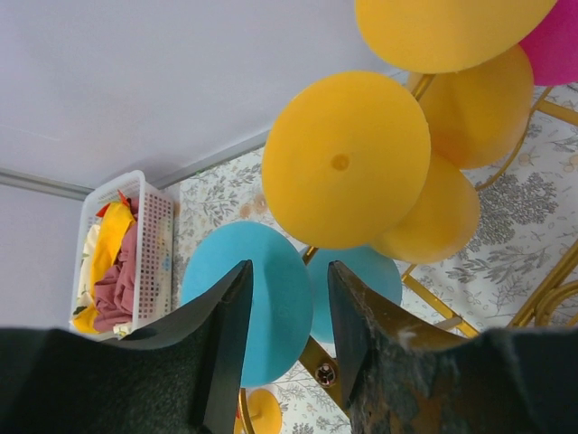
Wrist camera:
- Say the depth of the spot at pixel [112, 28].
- 42.0 centimetres
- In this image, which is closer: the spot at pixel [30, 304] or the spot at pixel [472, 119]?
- the spot at pixel [472, 119]
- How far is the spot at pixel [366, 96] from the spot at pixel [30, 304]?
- 91.4 centimetres
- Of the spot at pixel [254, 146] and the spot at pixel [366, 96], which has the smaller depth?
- the spot at pixel [366, 96]
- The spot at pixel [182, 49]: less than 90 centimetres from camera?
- yes
